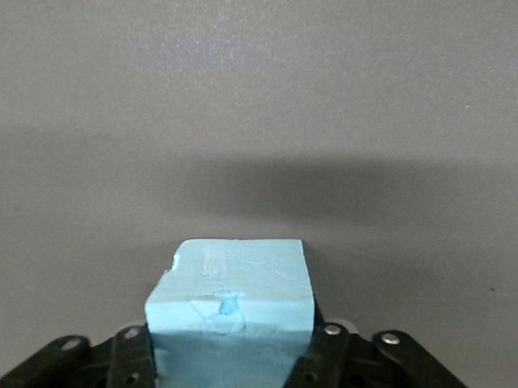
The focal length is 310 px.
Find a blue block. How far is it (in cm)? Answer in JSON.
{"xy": [231, 310], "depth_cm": 11.1}
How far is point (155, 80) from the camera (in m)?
0.142
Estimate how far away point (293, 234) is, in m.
0.157
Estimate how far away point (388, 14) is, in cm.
13.0
